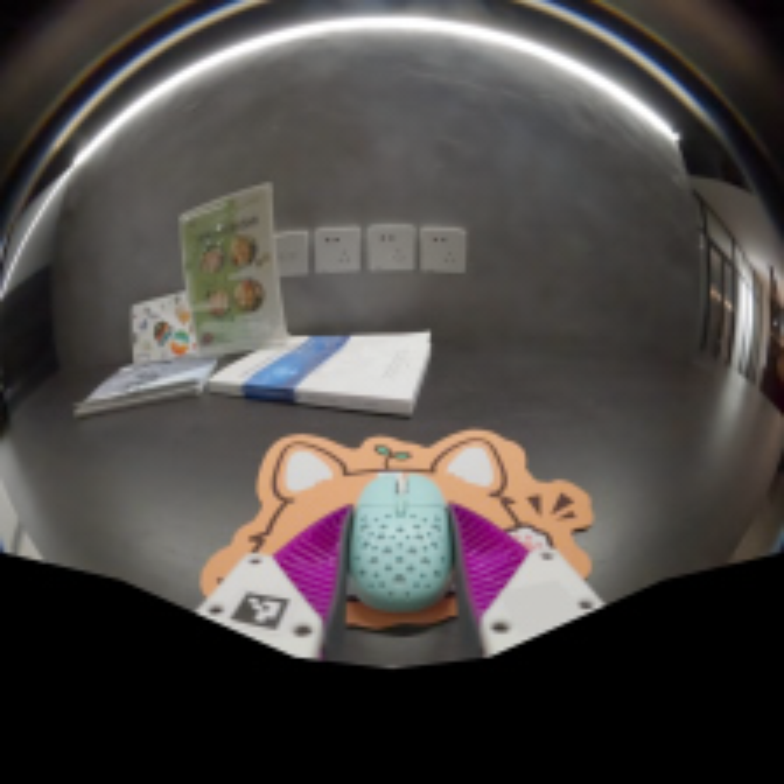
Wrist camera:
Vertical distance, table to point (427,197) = 30.2 cm
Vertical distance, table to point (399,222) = 24.7 cm
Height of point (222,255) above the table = 20.7 cm
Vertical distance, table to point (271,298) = 11.3 cm
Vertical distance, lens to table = 16.8 cm
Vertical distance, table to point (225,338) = 4.4 cm
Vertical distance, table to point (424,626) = 0.0 cm
